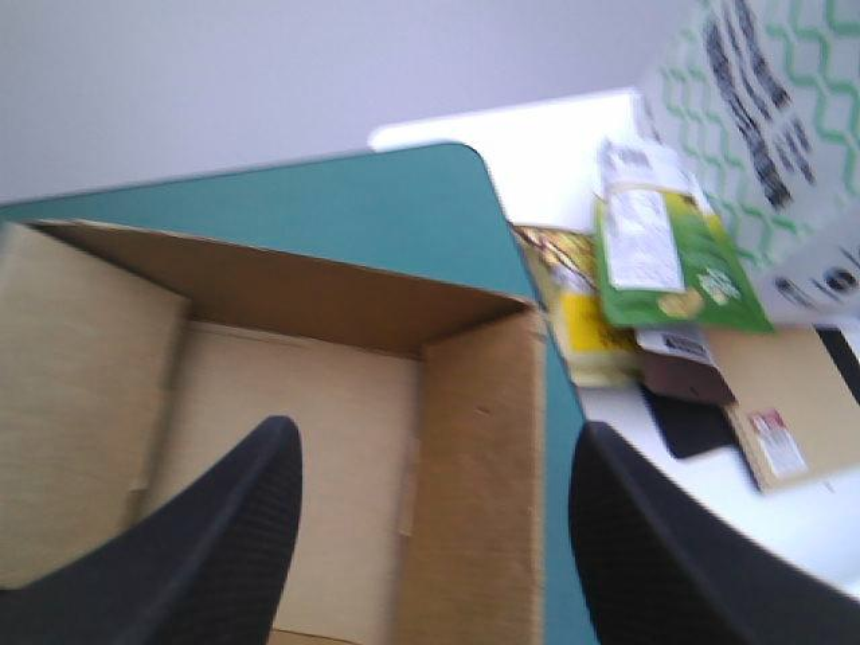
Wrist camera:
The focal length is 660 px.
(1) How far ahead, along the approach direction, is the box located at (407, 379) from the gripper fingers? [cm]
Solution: 30.1 cm
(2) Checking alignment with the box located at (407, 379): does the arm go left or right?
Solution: Left
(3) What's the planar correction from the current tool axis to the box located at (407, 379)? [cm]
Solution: 1.6 cm left, 14.4 cm down
